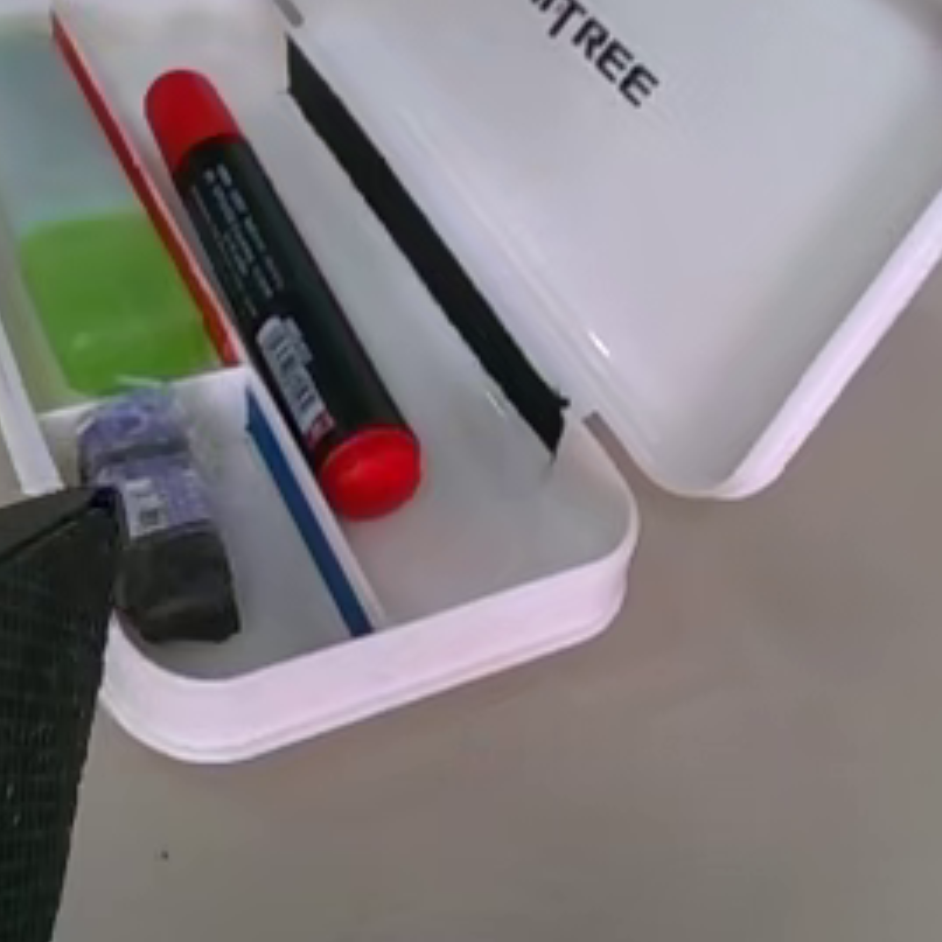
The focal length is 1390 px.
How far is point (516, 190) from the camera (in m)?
0.253
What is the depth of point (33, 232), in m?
0.248
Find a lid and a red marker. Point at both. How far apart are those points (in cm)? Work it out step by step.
Lid: at (688, 103), depth ≈ 21.8 cm
Red marker: at (313, 365), depth ≈ 22.7 cm
Gap in the image plane ≈ 7.3 cm
Depth gap = 22.7 - 21.8 = 0.9 cm
Distance = sqrt(gap in the image plane^2 + depth gap^2) = sqrt(7.3^2 + 0.9^2) = 7.4 cm
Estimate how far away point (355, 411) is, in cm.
22.0
